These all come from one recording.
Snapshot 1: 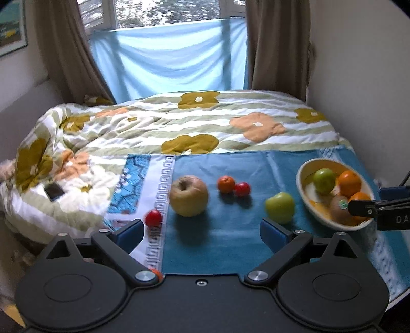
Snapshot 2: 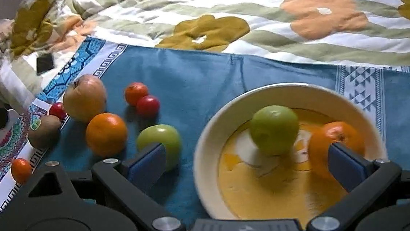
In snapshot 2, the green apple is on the right.
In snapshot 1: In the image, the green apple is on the right.
